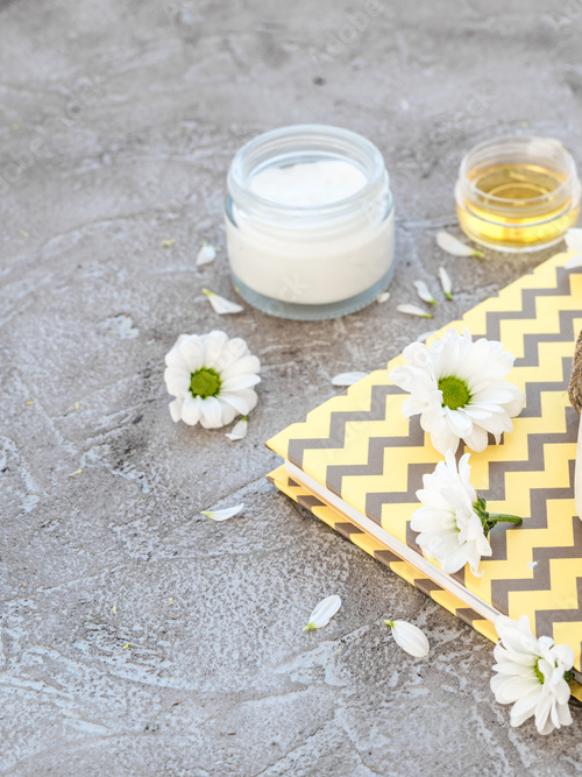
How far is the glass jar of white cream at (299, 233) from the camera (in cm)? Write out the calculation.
Endpoints: (309, 124), (309, 320)
True span: about 7.4 cm
Span in the image = 320 - 124 = 196 px
Focal length: about 1790 px
Depth = focal length * true span / span in the image = 1790 * 7.4 / 196 = 67.6 cm
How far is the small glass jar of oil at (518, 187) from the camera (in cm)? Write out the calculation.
Endpoints: (454, 193), (581, 193)
True span: about 5.1 cm
Span in the image = 581 - 454 = 127 px
Depth = focal length * true span / span in the image = 1790 * 5.1 / 127 = 71.9 cm
